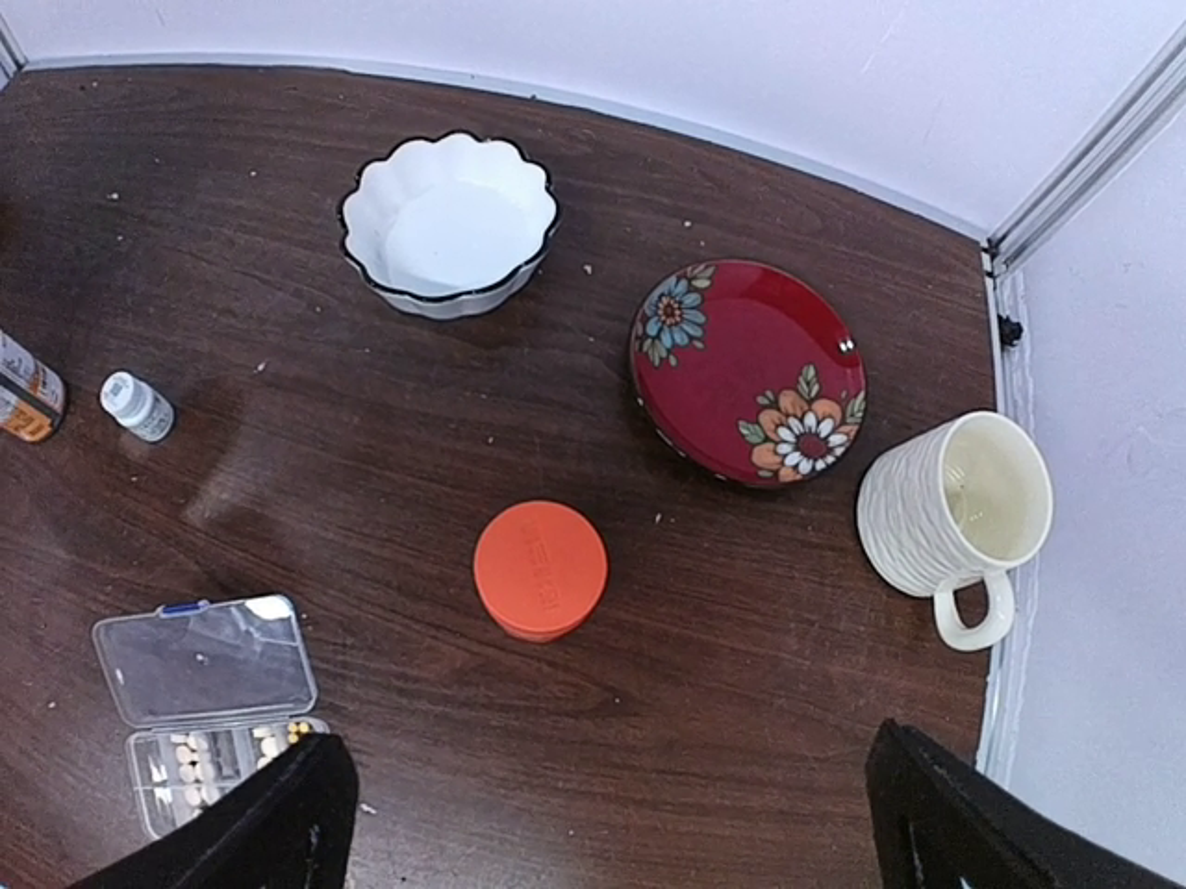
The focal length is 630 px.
<question>To guide a person at the camera from the orange cap at pixel (542, 565) to the small white bottle at pixel (130, 399), do I say go right or left?</question>
<answer>Left.</answer>
<question>To switch this shot from landscape to portrait, suppose you rotate it a quarter turn to the right, clockwise. Would the orange cap at pixel (542, 565) then sit above or below the small white bottle at pixel (130, 399)?</question>
<answer>Below.</answer>
